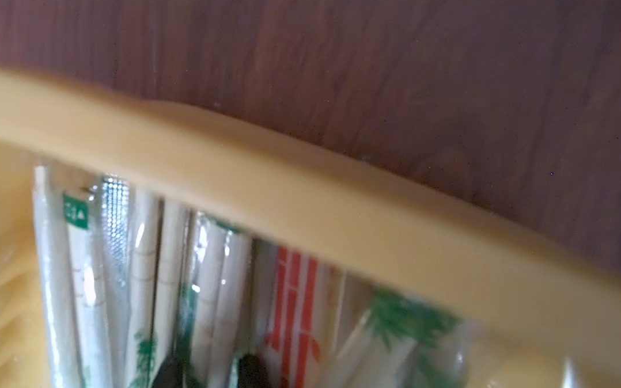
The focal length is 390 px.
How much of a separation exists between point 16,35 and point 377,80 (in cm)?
8.9

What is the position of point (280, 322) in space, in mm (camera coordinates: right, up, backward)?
(-7, -26, -88)

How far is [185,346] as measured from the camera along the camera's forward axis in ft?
0.281

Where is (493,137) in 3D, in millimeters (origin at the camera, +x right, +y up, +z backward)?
(37, 12, -92)

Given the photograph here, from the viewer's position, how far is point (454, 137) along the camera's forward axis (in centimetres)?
9.2

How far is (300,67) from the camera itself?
8.7 cm

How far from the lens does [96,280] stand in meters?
0.081

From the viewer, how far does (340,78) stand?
8.8cm

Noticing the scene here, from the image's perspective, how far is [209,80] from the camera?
8.7 centimetres

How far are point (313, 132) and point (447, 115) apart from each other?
1.10 inches

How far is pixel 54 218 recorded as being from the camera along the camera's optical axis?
7.7cm

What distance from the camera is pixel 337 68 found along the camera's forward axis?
0.087 metres

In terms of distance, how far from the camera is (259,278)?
0.088m

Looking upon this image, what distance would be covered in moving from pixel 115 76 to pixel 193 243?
0.043m

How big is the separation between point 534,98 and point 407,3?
31 millimetres

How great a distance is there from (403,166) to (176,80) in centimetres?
5.5

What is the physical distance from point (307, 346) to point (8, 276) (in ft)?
0.256

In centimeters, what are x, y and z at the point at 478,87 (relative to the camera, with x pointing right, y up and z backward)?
(3.3, 2.1, -8.9)
